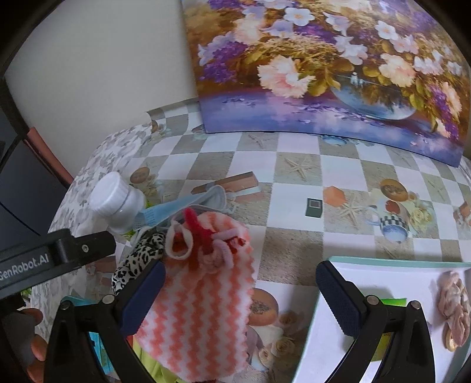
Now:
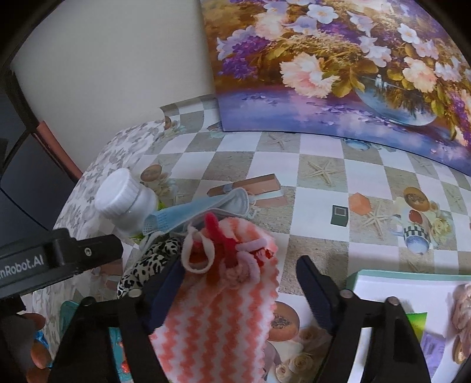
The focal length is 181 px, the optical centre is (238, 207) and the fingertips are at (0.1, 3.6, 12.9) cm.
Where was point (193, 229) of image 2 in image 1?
[175, 223]
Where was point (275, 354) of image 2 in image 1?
[257, 339]
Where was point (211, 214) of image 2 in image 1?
[190, 208]
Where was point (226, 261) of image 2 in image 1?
[203, 249]
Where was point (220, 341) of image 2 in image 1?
[204, 325]
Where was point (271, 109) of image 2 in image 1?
[250, 110]
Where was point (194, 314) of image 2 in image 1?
[180, 299]
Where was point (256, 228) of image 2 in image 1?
[232, 220]
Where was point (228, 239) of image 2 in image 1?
[205, 230]
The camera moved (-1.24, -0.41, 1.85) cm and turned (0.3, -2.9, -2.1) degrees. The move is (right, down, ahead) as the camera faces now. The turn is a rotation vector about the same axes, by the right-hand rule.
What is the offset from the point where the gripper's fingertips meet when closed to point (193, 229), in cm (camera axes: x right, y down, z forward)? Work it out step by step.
Match in image 1: (175, 223)
Lens distortion: small
Without the rotation = (175, 223) rotated by (-0.3, 2.9, 2.1) degrees = (185, 222)
Disparity in x = 185 − 193 = -8 px, too small to triangulate
Depth by eye ≈ 12.3 cm
Right of the camera = (x − centre x) × depth / focal length = (193 − 238) × 12.3 / 181 = -3.1 cm
Down from the camera = (y − centre y) × depth / focal length = (229 − 207) × 12.3 / 181 = 1.5 cm
From the fingertips = (right, down, depth) − fingertips = (-3.1, 1.5, 12.3) − (0.1, 3.6, 12.9) = (-3.2, -2.1, -0.6) cm
Between the fingers? no
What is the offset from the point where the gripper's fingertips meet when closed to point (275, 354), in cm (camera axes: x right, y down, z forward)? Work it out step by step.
Match in image 1: (257, 339)
Lens distortion: too large to triangulate
Depth by eye ≈ 12.2 cm
Right of the camera ≈ 3.3 cm
Down from the camera ≈ 13.4 cm
From the fingertips = (right, down, depth) − fingertips = (3.3, 13.4, 12.2) − (0.1, 3.6, 12.9) = (3.2, 9.8, -0.7) cm
Between the fingers? no
